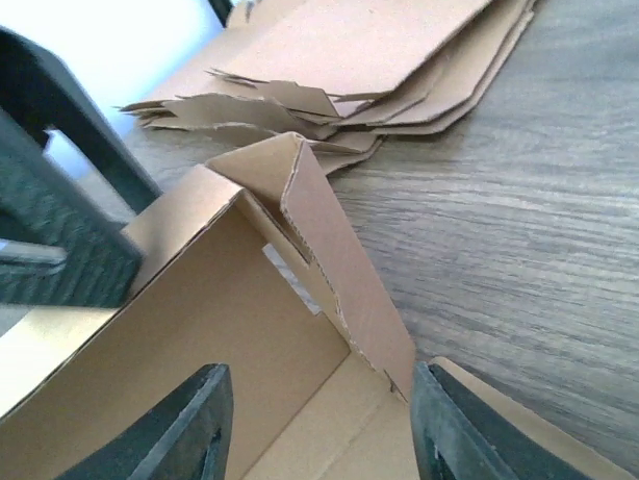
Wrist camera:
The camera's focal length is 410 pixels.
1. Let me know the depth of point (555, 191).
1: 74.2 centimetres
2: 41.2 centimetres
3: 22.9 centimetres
3
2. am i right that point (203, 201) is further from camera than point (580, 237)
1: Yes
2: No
2
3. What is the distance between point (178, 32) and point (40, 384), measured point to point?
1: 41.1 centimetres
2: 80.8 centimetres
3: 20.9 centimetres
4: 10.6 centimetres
2
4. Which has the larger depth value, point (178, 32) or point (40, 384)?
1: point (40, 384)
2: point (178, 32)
2
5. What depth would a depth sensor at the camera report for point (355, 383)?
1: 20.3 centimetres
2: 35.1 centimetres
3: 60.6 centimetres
1
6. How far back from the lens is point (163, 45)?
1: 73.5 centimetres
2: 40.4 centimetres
1
